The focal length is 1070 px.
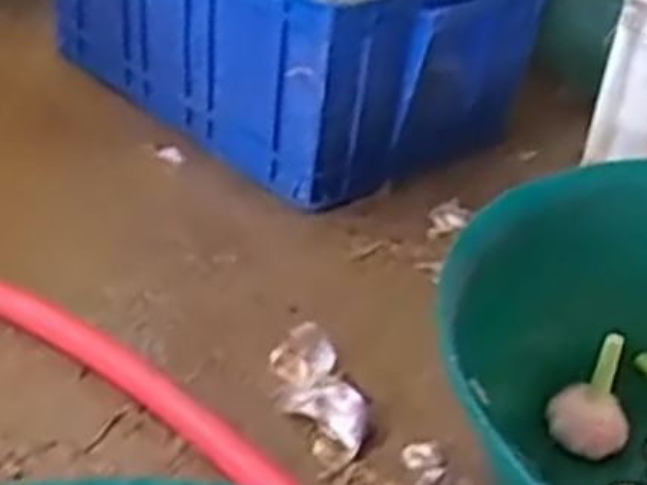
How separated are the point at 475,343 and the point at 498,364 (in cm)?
2.8

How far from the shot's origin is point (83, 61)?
138.0 centimetres

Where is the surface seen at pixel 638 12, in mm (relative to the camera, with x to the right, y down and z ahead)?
(273, -200, 939)

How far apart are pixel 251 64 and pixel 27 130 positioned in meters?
0.360

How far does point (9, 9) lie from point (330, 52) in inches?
28.30

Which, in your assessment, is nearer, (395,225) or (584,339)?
(584,339)

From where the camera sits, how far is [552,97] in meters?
1.407

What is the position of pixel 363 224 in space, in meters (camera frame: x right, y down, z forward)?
(0.042, -0.019, 1.125)

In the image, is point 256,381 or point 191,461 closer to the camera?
point 191,461

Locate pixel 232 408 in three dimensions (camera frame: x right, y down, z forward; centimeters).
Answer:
(-7.2, 13.1, 84.9)

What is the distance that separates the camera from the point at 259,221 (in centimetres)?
109.9

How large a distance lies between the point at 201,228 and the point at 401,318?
0.239 m

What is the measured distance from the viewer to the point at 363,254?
108.5 cm

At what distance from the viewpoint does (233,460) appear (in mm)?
792

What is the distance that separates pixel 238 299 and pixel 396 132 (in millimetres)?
327

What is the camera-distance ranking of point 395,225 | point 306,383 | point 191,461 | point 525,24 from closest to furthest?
point 191,461 < point 306,383 < point 395,225 < point 525,24

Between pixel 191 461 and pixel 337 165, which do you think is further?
pixel 337 165

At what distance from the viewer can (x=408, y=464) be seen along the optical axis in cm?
84.0

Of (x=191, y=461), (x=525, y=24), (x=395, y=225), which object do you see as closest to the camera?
(x=191, y=461)

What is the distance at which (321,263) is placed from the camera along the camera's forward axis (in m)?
1.058

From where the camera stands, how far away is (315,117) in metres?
1.096

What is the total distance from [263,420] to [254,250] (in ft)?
0.811

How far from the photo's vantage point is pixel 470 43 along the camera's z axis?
3.937 feet
